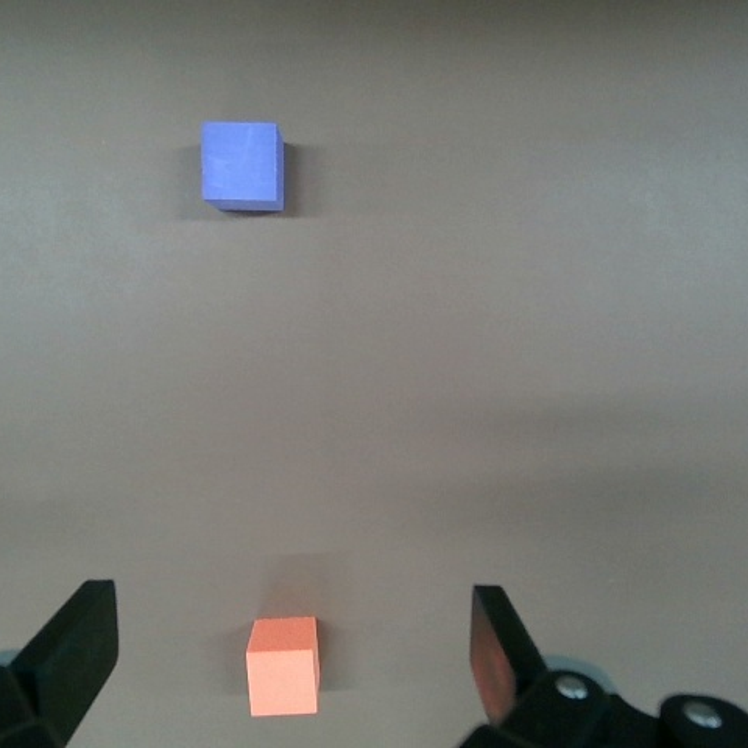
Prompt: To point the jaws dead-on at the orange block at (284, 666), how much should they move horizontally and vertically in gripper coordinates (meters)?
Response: 0.035 left and 0.243 down

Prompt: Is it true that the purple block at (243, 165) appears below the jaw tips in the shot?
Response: no

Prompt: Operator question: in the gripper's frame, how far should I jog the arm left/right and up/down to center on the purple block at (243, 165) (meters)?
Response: 0.061 left and 0.188 up

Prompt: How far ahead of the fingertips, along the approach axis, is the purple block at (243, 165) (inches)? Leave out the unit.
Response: 13.2

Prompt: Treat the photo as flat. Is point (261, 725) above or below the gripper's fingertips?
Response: below

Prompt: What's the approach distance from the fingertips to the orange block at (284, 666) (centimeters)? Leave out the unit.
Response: 35.1

